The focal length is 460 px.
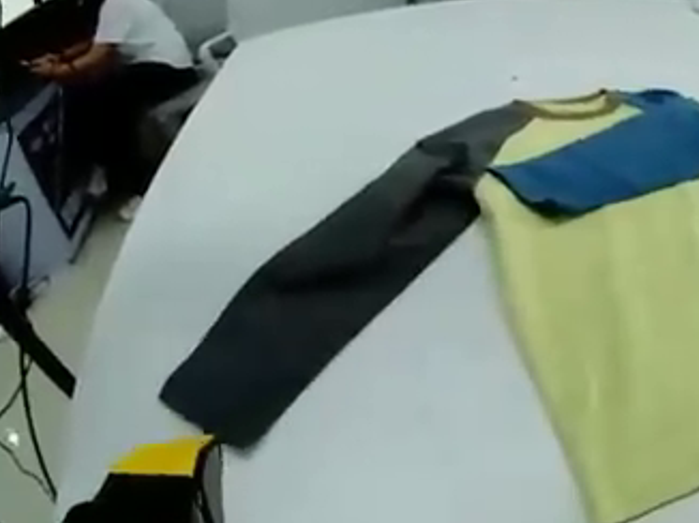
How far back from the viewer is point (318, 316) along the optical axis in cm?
31.6

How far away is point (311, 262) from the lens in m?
0.353

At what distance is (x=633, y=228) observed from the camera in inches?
11.69

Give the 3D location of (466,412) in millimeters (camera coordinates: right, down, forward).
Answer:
(61, 84, 237)

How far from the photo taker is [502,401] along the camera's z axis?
9.24 inches

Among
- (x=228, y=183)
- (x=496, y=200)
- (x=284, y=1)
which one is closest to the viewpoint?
(x=496, y=200)

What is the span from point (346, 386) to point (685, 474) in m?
0.199

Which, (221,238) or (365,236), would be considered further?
(221,238)

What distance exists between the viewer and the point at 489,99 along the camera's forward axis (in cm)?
50.8

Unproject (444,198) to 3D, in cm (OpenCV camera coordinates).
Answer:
(8.0, -5.3, 37.5)

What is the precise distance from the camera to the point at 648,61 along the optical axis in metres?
0.548

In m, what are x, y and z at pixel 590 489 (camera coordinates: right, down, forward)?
(0.110, 0.117, 0.182)

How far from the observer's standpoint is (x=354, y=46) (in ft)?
2.594

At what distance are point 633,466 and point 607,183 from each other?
0.824 ft

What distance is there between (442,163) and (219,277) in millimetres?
223

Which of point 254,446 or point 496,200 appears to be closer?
point 254,446

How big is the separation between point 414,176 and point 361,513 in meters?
0.282

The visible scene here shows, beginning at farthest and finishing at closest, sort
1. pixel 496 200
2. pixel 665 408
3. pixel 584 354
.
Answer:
pixel 496 200 → pixel 584 354 → pixel 665 408

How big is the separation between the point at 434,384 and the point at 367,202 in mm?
186

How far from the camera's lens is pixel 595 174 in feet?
1.152

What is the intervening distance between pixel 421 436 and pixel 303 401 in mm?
76

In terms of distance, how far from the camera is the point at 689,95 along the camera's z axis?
1.465 feet

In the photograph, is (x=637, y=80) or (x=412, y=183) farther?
(x=637, y=80)
